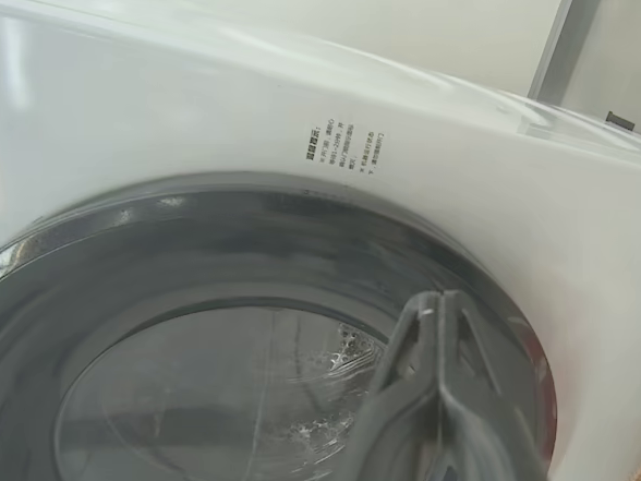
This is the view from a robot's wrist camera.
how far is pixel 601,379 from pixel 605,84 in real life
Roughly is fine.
approximately 67 centimeters

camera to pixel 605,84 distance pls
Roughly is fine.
approximately 91 centimeters

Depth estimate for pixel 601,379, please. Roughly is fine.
approximately 45 centimeters

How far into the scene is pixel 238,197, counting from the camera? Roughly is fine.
approximately 37 centimeters

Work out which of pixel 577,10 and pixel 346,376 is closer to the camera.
pixel 346,376

